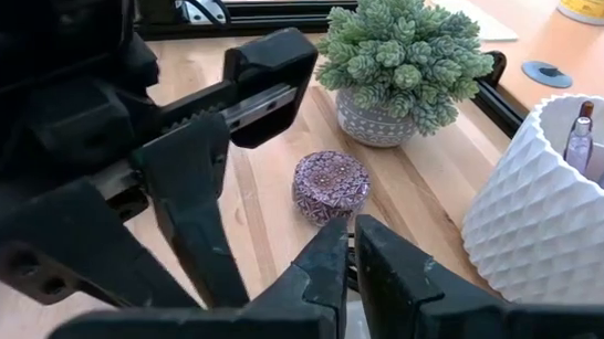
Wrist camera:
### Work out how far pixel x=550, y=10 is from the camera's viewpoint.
It's 71.0 centimeters away.

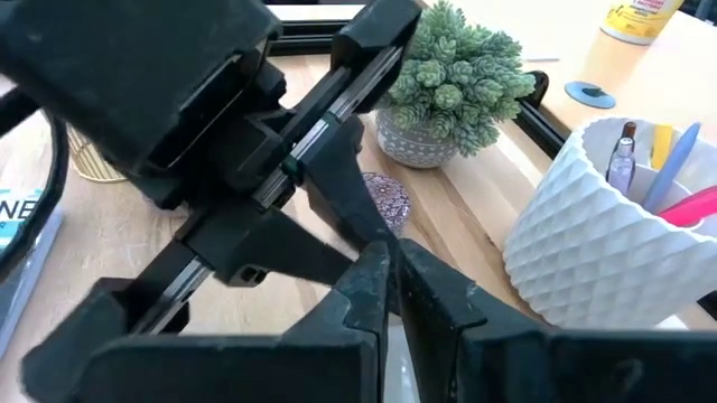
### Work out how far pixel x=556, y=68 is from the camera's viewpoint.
It's 56.9 centimeters away.

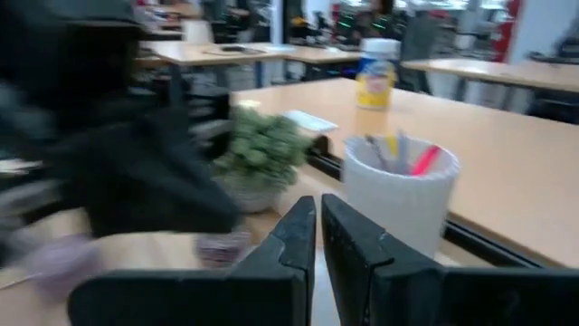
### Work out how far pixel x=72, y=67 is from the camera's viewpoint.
It's 14.4 centimeters away.

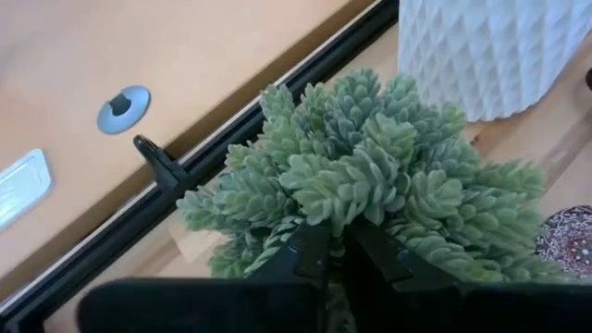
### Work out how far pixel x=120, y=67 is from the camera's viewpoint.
It's 41.7 centimeters away.

